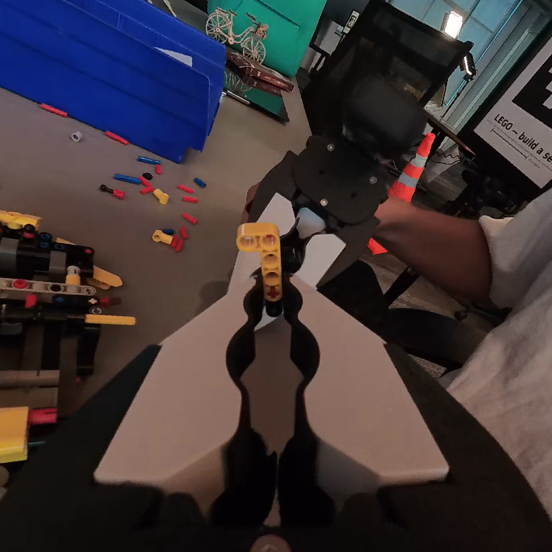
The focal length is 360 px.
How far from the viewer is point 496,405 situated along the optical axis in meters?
0.29

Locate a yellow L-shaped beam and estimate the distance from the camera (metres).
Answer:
[262,250], 0.129 metres

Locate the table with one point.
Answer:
(46,179)

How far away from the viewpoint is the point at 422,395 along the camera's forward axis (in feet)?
0.26

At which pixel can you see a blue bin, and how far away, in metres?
(37, 23), 0.349 metres

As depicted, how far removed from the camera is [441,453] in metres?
0.07

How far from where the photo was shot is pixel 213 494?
0.07 meters

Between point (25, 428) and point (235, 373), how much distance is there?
7.2cm

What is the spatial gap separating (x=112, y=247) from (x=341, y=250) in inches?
6.97

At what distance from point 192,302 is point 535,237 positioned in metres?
0.35

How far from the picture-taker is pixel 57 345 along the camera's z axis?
0.19 meters

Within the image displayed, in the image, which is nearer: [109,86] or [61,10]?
[61,10]

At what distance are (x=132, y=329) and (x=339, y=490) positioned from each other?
0.20 m

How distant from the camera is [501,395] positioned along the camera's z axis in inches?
11.34

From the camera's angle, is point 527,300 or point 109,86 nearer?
point 527,300

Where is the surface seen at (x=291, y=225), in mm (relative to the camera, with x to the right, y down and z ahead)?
(12, -34, 273)

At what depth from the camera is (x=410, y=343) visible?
41.8cm

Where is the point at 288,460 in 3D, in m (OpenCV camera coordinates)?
(0.008, 0.114, 0.207)

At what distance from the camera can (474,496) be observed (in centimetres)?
5.7
